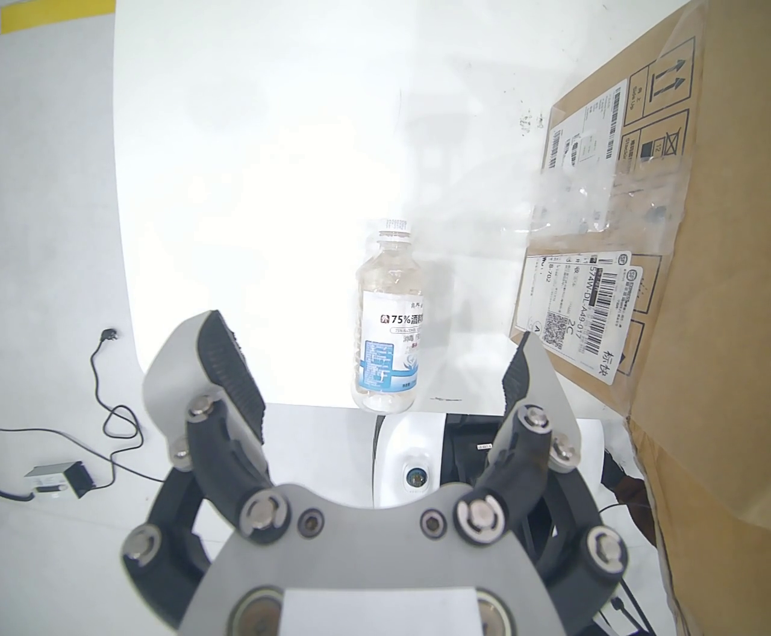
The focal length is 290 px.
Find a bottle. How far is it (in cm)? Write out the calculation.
Location: (389, 314)
Edges: (385, 414), (393, 219)
Size in the image = √((393 - 385)² + (414 - 219)²) = 195 px
Real size ≈ 17.5 cm
Depth = focal length · real size / size in the image = 290 · 17.5 / 195 = 26.0 cm
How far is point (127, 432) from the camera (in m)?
1.011
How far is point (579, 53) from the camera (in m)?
0.249
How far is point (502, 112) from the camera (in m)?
0.265
